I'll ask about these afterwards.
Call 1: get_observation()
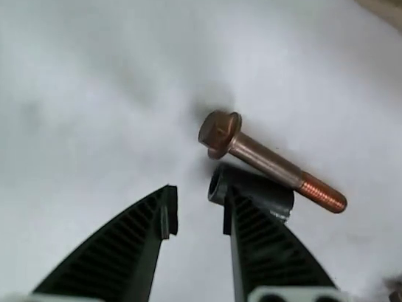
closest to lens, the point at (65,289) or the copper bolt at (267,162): The point at (65,289).
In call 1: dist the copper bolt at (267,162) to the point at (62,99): 9.2cm.
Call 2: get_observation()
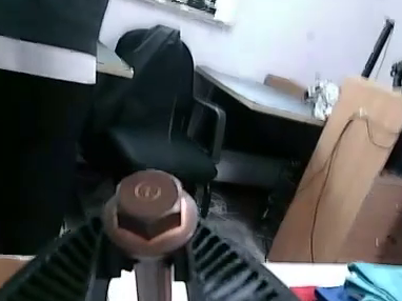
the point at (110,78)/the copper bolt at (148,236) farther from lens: The point at (110,78).
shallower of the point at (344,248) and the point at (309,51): The point at (344,248).
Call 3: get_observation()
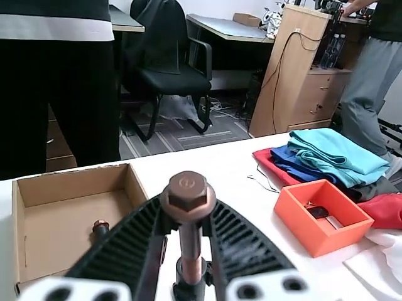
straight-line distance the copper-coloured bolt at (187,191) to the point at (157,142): 164.6cm.
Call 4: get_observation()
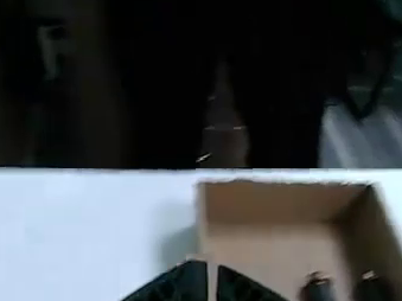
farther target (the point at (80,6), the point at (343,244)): The point at (80,6).
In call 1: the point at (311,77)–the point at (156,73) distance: 6.2cm.
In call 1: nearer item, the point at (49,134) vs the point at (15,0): The point at (15,0).
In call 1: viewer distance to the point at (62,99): 14.3cm.
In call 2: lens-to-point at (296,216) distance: 198.4cm.
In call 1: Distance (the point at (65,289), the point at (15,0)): 10.7cm.
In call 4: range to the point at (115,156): 132.3cm.
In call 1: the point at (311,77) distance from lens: 13.2cm.
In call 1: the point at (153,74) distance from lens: 13.5cm.
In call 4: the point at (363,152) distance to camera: 156.9cm.
